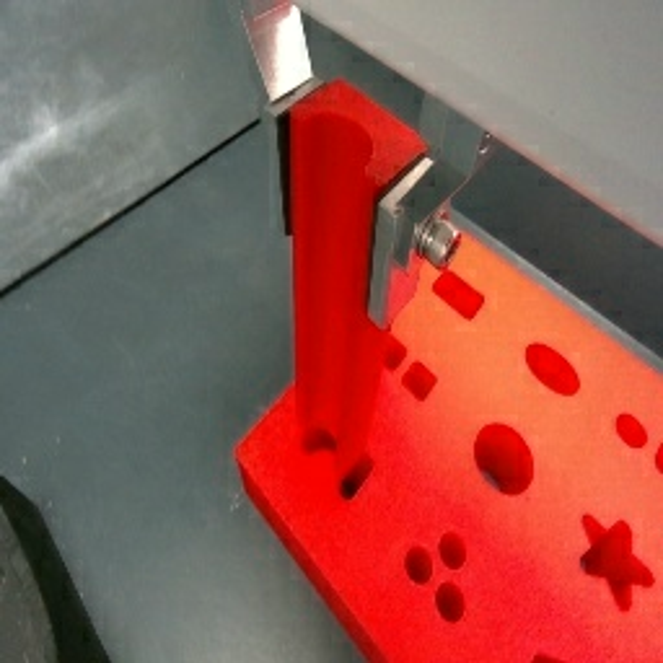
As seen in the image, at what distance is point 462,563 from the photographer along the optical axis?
0.723 feet

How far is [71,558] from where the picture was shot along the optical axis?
0.863 feet

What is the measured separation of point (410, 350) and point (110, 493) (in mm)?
225

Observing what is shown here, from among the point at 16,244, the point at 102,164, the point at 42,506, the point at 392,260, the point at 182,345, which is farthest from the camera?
the point at 102,164

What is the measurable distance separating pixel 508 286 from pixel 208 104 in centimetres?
35.9

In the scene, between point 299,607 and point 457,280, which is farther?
point 457,280

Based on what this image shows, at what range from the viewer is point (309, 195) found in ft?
0.460

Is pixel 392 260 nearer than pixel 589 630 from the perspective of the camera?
Yes

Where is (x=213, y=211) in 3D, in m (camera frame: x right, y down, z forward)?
(-0.116, -0.095, 0.425)

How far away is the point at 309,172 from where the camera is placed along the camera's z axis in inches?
5.34

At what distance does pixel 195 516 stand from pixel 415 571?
14.9 cm

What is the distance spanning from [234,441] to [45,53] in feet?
1.123

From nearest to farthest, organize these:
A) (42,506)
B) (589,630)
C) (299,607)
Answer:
(589,630) < (299,607) < (42,506)

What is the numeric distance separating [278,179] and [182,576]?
8.31 inches

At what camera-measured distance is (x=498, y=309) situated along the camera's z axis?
11.84 inches

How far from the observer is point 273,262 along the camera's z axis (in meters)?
0.390

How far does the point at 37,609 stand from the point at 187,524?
0.299 feet

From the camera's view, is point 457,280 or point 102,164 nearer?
point 457,280

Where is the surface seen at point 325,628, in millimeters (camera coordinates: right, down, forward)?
(1, 136, 246)

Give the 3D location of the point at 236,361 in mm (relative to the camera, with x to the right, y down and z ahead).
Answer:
(-72, 19, 337)

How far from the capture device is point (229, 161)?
464mm

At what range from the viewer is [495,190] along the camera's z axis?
398 mm

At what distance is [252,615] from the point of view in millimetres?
249
